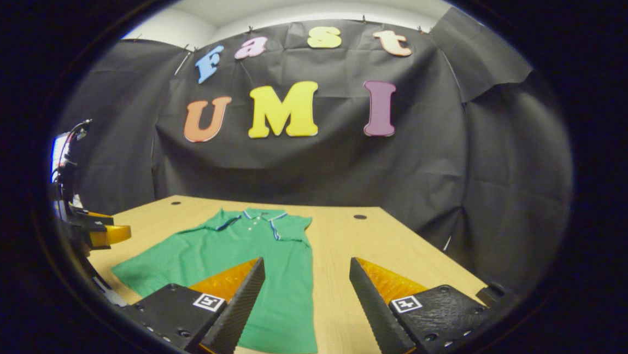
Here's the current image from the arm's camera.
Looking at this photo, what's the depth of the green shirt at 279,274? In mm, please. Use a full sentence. The green shirt at 279,274 is at a depth of 286 mm.
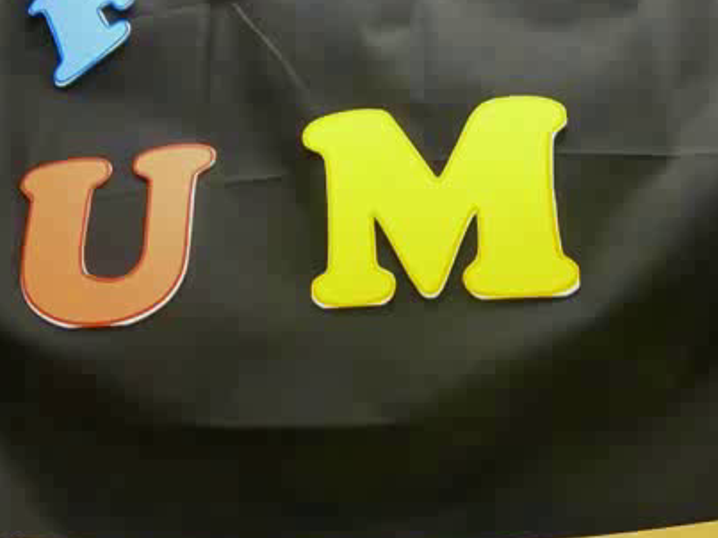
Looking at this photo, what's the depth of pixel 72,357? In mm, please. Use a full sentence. Pixel 72,357 is at a depth of 707 mm.
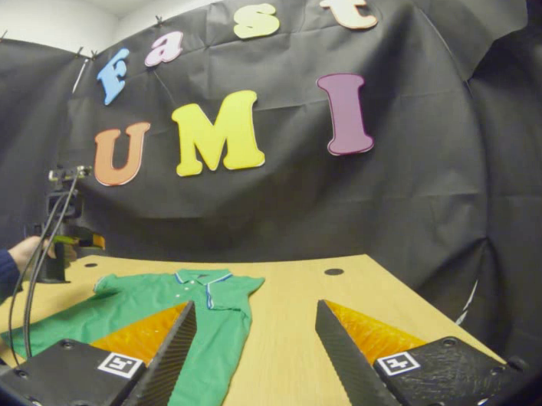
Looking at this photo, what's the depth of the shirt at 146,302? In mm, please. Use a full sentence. The shirt at 146,302 is at a depth of 468 mm.
